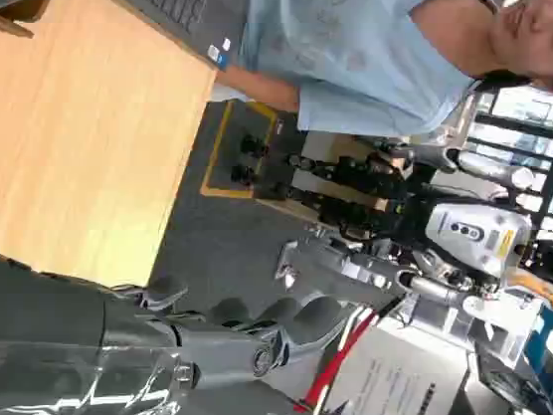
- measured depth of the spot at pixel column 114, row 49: 468 mm
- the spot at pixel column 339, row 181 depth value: 2307 mm
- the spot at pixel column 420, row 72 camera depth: 805 mm
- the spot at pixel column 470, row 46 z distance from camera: 784 mm
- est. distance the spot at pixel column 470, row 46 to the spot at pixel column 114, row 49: 621 mm
